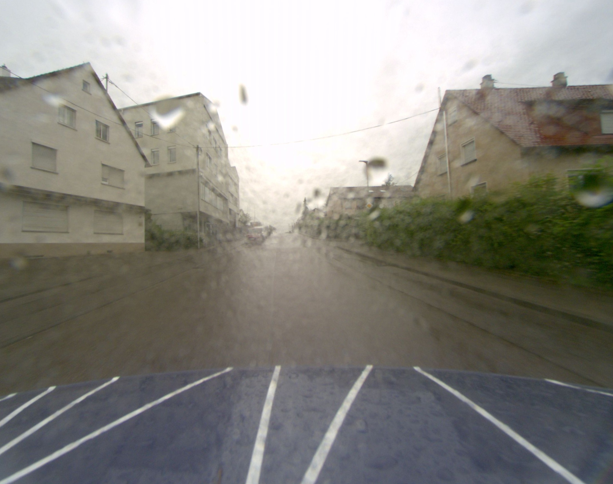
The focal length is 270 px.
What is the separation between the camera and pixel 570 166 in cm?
1305

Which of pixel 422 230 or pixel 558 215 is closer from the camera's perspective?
pixel 558 215

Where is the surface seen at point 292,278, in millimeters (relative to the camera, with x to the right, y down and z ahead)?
(-538, 1206, 9220)

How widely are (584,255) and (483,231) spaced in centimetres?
268

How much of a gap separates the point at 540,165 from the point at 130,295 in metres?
16.8

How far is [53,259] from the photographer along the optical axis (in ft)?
41.2

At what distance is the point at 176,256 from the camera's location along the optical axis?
1585 cm

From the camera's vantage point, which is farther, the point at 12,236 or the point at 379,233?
the point at 379,233

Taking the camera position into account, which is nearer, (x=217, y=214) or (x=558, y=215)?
(x=558, y=215)

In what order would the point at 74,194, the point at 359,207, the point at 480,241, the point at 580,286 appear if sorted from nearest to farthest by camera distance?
the point at 580,286, the point at 480,241, the point at 74,194, the point at 359,207

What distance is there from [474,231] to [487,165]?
7.80 metres

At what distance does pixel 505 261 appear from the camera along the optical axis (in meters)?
8.00

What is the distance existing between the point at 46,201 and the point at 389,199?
1815 inches

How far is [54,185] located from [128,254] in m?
5.62

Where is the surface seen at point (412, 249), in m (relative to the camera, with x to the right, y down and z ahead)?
(4.72, 0.31, 13.06)

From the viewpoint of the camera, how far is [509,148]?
13.4 meters

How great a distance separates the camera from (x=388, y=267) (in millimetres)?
10819

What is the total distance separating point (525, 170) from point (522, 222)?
7.01 meters

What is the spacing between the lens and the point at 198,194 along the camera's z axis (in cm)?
2114

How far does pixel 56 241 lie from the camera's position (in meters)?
13.1

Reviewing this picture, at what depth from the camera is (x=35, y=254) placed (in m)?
12.1

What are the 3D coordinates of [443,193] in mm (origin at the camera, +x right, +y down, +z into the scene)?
(8680, -3178, 18514)

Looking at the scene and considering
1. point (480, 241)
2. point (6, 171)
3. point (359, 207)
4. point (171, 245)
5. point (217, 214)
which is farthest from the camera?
point (359, 207)
